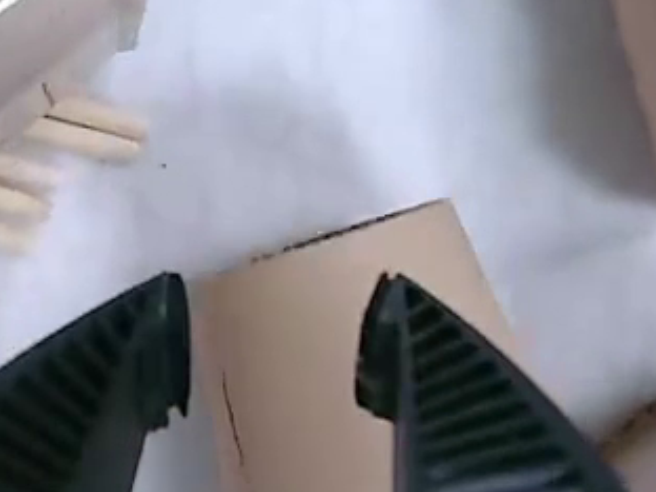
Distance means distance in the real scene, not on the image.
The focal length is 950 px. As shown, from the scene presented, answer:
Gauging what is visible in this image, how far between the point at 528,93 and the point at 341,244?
80mm

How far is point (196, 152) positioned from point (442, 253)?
0.063m

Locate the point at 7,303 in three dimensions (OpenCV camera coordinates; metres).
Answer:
(-0.066, 0.012, 0.194)

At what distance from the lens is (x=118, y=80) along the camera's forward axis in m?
0.194

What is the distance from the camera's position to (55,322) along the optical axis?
196 mm

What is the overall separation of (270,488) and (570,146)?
0.106m

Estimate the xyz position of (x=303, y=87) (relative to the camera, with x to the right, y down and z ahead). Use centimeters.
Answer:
(-0.5, -3.4, 20.2)

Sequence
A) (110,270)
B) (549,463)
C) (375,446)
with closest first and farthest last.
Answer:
(549,463) → (375,446) → (110,270)

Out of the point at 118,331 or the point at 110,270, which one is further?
the point at 110,270

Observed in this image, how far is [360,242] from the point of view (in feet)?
0.505

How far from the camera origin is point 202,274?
201 mm

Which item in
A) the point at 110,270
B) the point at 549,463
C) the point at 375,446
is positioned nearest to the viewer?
the point at 549,463

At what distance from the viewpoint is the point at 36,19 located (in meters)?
0.122

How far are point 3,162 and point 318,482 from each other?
0.092 m

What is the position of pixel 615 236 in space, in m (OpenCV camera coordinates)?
(0.063, -0.003, 0.218)

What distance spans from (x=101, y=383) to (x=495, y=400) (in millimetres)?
43

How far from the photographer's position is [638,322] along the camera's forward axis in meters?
0.221

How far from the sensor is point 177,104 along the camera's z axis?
197 millimetres

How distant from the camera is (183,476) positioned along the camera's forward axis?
203 mm

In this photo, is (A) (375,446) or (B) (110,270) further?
(B) (110,270)

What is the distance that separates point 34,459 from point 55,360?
0.68 inches

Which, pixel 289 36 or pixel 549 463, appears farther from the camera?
pixel 289 36

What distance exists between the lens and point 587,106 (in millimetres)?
215
